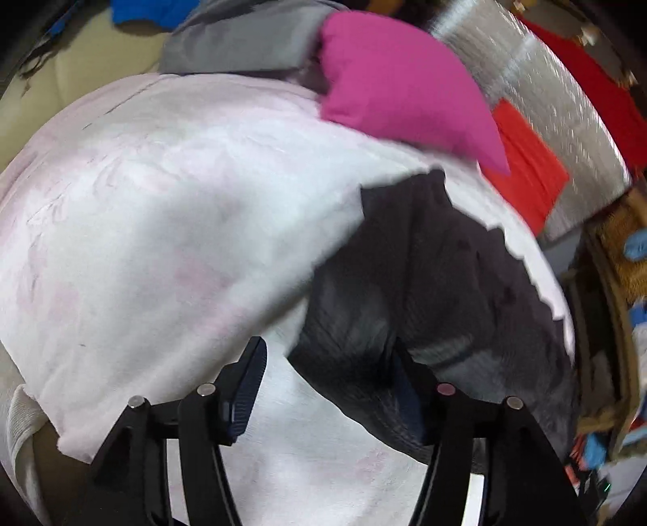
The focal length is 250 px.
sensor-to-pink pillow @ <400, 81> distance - 26 centimetres.
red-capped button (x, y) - Not in the image.
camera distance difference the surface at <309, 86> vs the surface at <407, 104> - 9 centimetres.
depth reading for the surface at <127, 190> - 15 centimetres.
